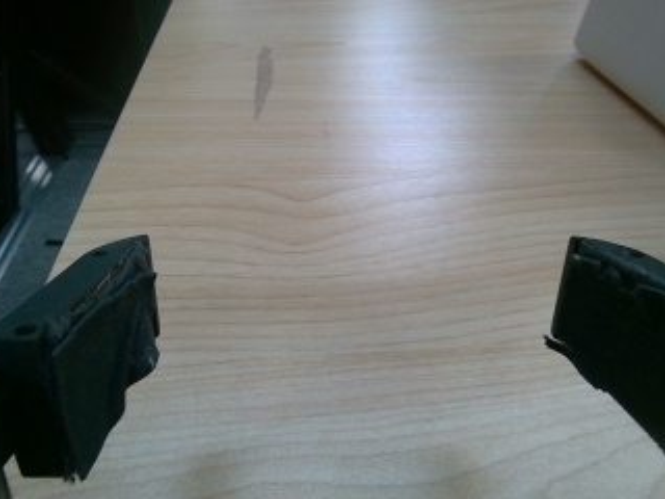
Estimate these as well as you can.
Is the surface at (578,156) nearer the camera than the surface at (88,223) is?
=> No
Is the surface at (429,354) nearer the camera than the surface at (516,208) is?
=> Yes
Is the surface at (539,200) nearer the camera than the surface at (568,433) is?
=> No
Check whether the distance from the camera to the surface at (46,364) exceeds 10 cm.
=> No
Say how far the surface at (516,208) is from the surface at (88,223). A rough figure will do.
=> About 17 cm, straight-line.
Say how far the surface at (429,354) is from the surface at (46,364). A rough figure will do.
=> Around 11 cm, point to point.
